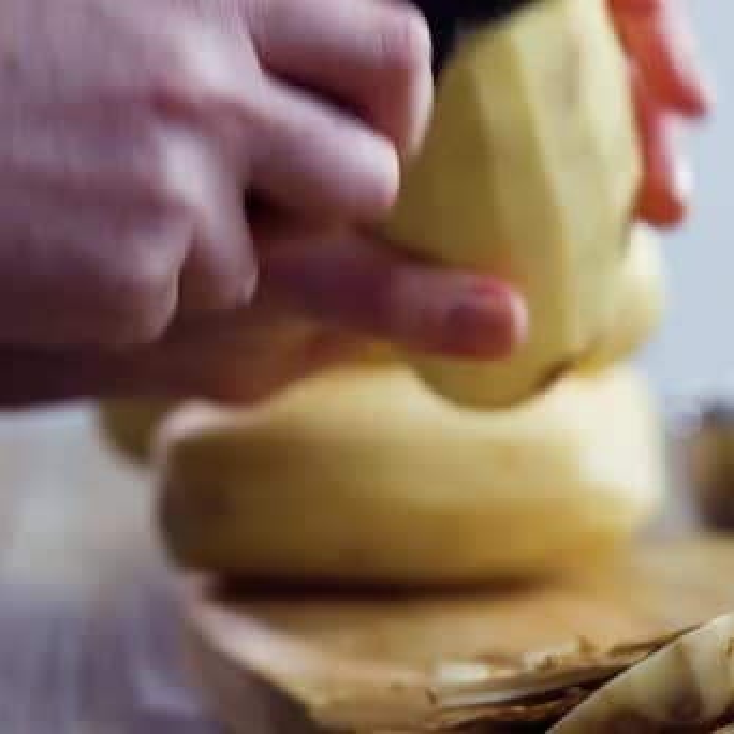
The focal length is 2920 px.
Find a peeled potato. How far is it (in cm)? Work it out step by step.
Position in the image: (410, 479)
Edges: (166, 492), (659, 466)
Span in the image = sqrt((659 - 166)^2 + (492 - 466)^2) = 494 px
Actual span ≈ 11.6 cm
Distance = focal length * actual span / span in the image = 2920 * 11.6 / 494 = 68.6 cm
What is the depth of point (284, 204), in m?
0.476
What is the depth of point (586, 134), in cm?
54.2
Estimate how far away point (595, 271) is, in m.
0.561
